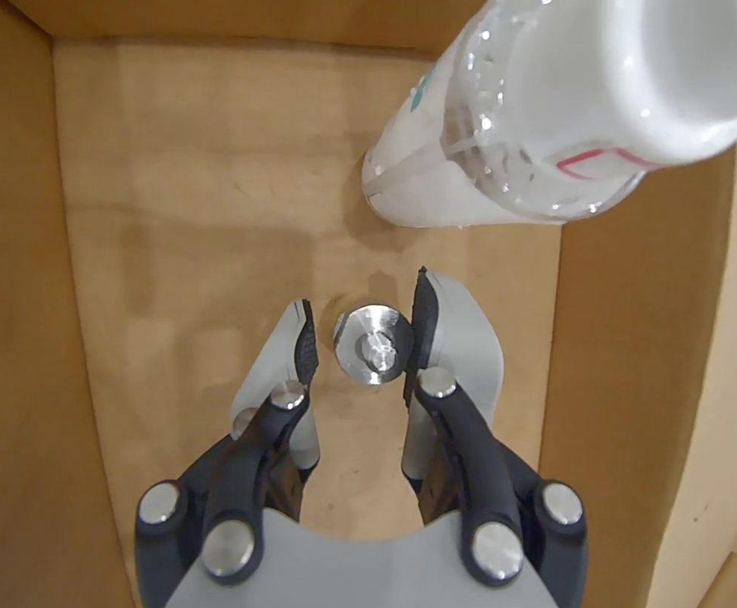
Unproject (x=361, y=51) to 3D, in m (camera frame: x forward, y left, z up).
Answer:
(0.133, 0.003, 0.097)

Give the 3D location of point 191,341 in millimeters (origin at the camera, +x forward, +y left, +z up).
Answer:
(145, 72, -15)

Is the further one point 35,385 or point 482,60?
point 35,385

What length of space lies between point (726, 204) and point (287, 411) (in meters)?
0.14

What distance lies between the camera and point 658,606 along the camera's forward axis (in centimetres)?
13.6

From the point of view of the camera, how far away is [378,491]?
17.2 cm

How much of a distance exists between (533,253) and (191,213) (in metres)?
0.15

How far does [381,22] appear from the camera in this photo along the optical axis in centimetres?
11.6

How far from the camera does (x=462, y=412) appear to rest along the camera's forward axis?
0.268 feet

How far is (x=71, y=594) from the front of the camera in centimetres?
11.9

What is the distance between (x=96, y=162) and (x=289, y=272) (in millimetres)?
79

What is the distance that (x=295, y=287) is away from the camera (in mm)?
147

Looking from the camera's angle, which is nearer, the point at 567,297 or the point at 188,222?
the point at 188,222

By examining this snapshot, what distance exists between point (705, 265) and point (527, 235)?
0.07 m

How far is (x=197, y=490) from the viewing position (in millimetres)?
75

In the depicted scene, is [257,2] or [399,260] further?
[399,260]

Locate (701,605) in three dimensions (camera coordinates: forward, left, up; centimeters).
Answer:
(20.7, -22.3, -20.3)

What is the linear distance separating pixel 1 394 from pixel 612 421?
0.21 meters

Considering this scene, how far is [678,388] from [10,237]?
0.22 metres

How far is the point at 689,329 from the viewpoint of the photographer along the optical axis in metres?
0.11

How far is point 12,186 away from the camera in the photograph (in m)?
0.10

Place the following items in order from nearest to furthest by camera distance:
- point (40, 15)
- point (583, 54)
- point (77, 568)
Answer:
point (583, 54)
point (40, 15)
point (77, 568)

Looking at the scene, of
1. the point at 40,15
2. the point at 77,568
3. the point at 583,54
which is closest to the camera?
the point at 583,54
